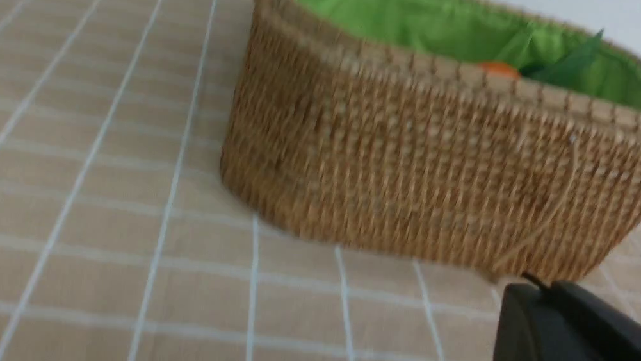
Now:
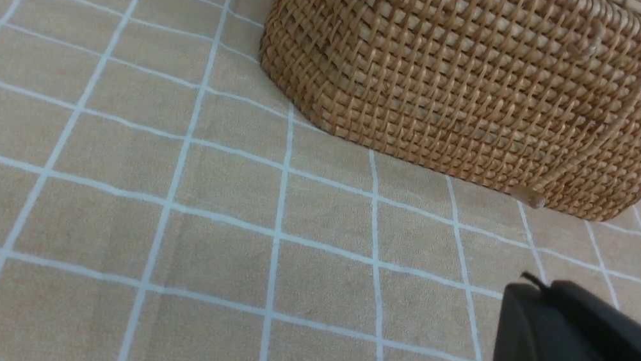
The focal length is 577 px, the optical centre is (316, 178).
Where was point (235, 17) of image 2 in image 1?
[194, 143]
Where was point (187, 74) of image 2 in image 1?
[152, 202]
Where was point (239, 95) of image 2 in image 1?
[204, 215]
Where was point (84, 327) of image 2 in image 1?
out of view
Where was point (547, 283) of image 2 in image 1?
on the gripper
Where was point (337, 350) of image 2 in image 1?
out of view
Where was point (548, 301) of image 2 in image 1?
on the gripper
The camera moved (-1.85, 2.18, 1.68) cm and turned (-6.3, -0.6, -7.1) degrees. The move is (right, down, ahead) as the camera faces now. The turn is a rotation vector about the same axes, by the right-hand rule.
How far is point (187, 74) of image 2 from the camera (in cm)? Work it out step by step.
Match in image 1: (152, 202)
Lens distortion: small
Corrected for the turn = (152, 202) rotated by (6.3, 0.6, 7.1) degrees = (160, 119)
Parallax in y = 119 - 74 = 45 px
Pixels from centre = 119 - 178 = -59 px
Depth = (focal length * move down - pixels from centre * move ahead) / parallax = (577 * 2.18 - (-59) * 1.68) / 45 = (1257.86 - (-99.12)) / 45 = 1356.98 / 45 = 30.2 cm
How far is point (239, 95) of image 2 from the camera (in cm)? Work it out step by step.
Match in image 1: (204, 215)
Lens distortion: small
Corrected for the turn = (204, 215) rotated by (6.3, 0.6, 7.1) degrees = (210, 138)
Parallax in y = 138 - 95 = 43 px
Pixels from centre = 138 - 178 = -40 px
Depth = (focal length * move down - pixels from centre * move ahead) / parallax = (577 * 2.18 - (-40) * 1.68) / 43 = (1257.86 - (-67.2)) / 43 = 1325.06 / 43 = 30.8 cm
